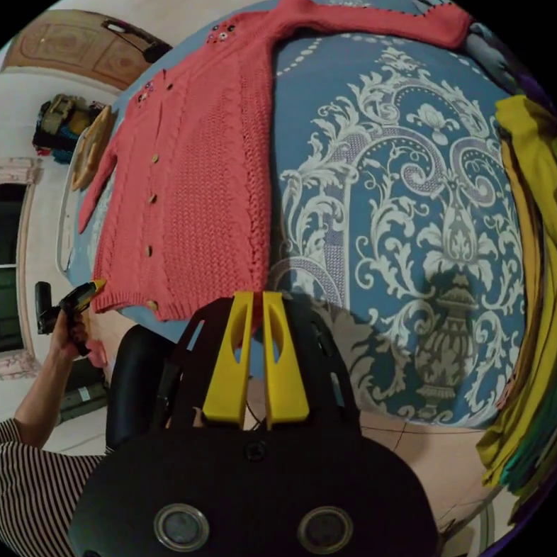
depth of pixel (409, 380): 16.3cm
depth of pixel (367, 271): 19.1cm
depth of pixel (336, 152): 20.4cm
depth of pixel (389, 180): 18.2cm
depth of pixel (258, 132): 21.8cm
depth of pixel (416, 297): 16.9cm
